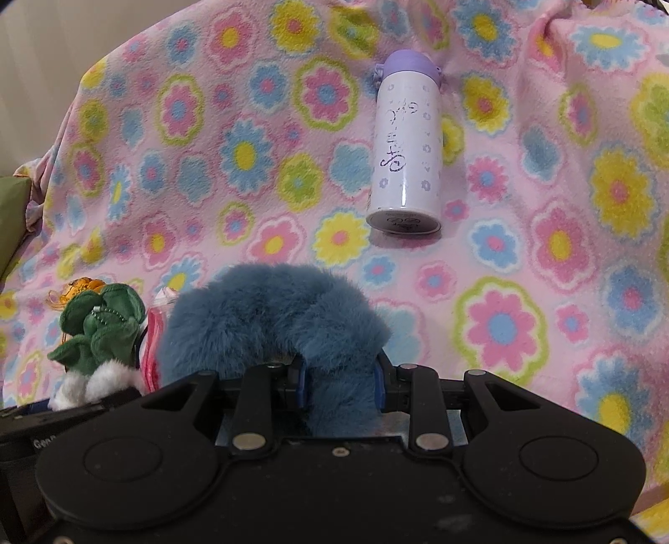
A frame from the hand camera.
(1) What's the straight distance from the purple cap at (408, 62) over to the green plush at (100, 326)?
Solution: ~0.350 metres
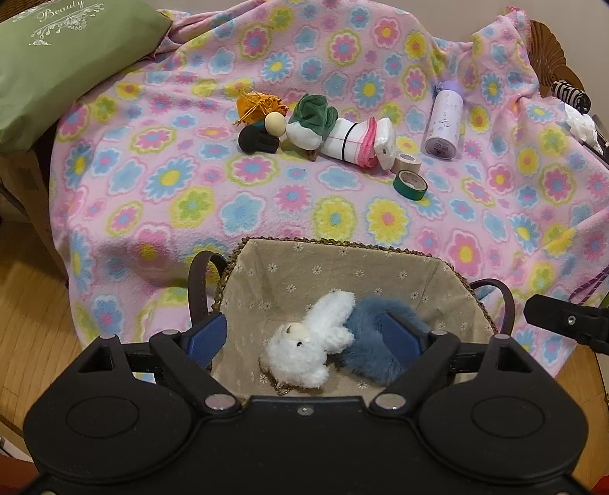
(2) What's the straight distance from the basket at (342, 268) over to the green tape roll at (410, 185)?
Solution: ~0.189 metres
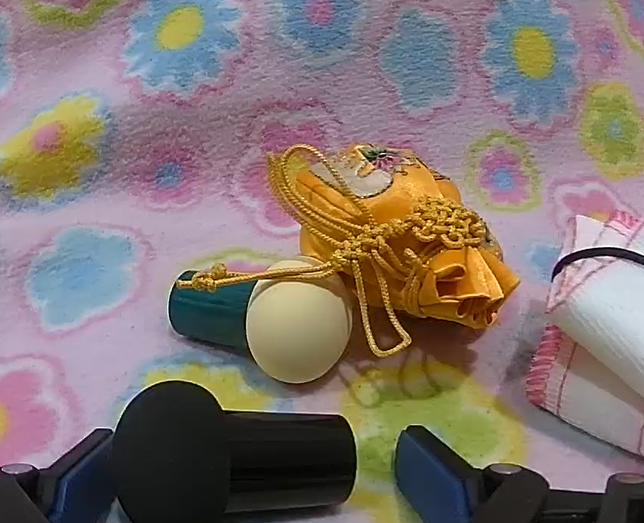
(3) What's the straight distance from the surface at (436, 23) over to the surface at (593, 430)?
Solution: ~0.215 metres
